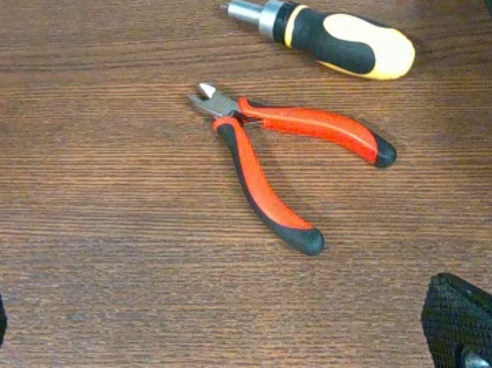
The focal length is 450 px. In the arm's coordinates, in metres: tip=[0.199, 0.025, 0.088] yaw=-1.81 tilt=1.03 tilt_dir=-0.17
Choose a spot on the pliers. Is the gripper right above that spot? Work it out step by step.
Pliers: pixel (323, 125)
Where the gripper would land: (243, 360)
Gap right in the picture ≈ 0.044 m
Gap up in the picture ≈ 0.104 m
Picture right, in the arm's axes = (cos(yaw), sin(yaw)) = (cos(-1.81), sin(-1.81)) = (-0.237, -0.972)
Picture up, in the arm's axes = (-sin(yaw), cos(yaw)) = (0.972, -0.237)
Move = gap right × picture right + gap up × picture up = 0.044 × (-0.237, -0.972) + 0.104 × (0.972, -0.237) = (0.091, -0.067) m
New position = tip + move = (0.199, 0.025) + (0.091, -0.067) = (0.290, -0.042) m
Distance to move = √(0.091² + (-0.067)²) = 0.113 m
Lined up (within 0.02 m)? 0.113 ≥ 0.02, so no
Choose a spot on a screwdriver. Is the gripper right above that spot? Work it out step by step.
Screwdriver: pixel (360, 47)
Where the gripper would land: (243, 360)
Gap right in the picture ≈ 0.065 m
Gap up in the picture ≈ 0.140 m
Picture right, in the arm's axes = (cos(yaw), sin(yaw)) = (cos(-1.81), sin(-1.81)) = (-0.237, -0.972)
Picture up, in the arm's axes = (-sin(yaw), cos(yaw)) = (0.972, -0.237)
Move = gap right × picture right + gap up × picture up = 0.065 × (-0.237, -0.972) + 0.140 × (0.972, -0.237) = (0.121, -0.096) m
New position = tip + move = (0.199, 0.025) + (0.121, -0.096) = (0.320, -0.071) m
Distance to move = √(0.121² + (-0.096)²) = 0.154 m
Lined up (within 0.02 m)? 0.154 ≥ 0.02, so no
